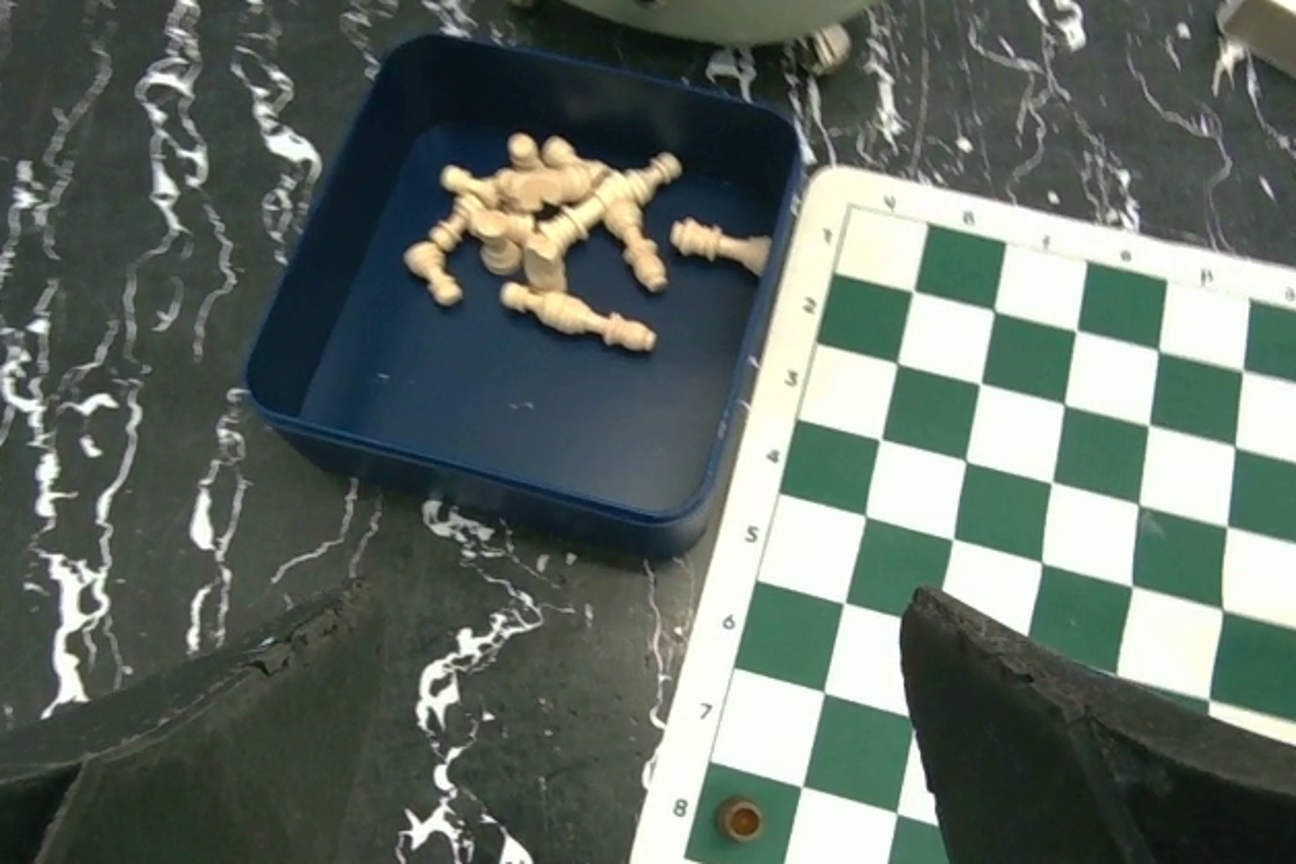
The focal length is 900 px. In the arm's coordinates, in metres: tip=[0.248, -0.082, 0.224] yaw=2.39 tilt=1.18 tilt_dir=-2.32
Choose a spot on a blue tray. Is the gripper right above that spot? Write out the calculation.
Blue tray: pixel (545, 427)
Where the gripper would land: (647, 704)
Gap right in the picture ≈ -0.044 m
Gap up in the picture ≈ 0.116 m
Picture right, in the arm's axes = (cos(yaw), sin(yaw)) = (cos(2.39), sin(2.39)) = (-0.731, 0.683)
Picture up, in the arm's axes = (-sin(yaw), cos(yaw)) = (-0.683, -0.731)
Move = gap right * picture right + gap up * picture up = -0.044 * (-0.731, 0.683) + 0.116 * (-0.683, -0.731) = (-0.047, -0.115) m
New position = tip + move = (0.248, -0.082) + (-0.047, -0.115) = (0.201, -0.197) m
Distance to move = sqrt((-0.047)^2 + (-0.115)^2) = 0.124 m
Lined up (within 0.02 m)? 0.124 >= 0.02, so no
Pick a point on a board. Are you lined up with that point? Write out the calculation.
Board: pixel (1183, 446)
Where the gripper would land: (647, 704)
Gap right in the picture ≈ 0.229 m
Gap up in the picture ≈ 0.107 m
Picture right, in the arm's axes = (cos(yaw), sin(yaw)) = (cos(2.39), sin(2.39)) = (-0.731, 0.683)
Picture up, in the arm's axes = (-sin(yaw), cos(yaw)) = (-0.683, -0.731)
Move = gap right * picture right + gap up * picture up = 0.229 * (-0.731, 0.683) + 0.107 * (-0.683, -0.731) = (-0.240, 0.078) m
New position = tip + move = (0.248, -0.082) + (-0.240, 0.078) = (0.008, -0.004) m
Distance to move = sqrt((-0.240)^2 + 0.078^2) = 0.252 m
Lined up (within 0.02 m)? 0.252 >= 0.02, so no
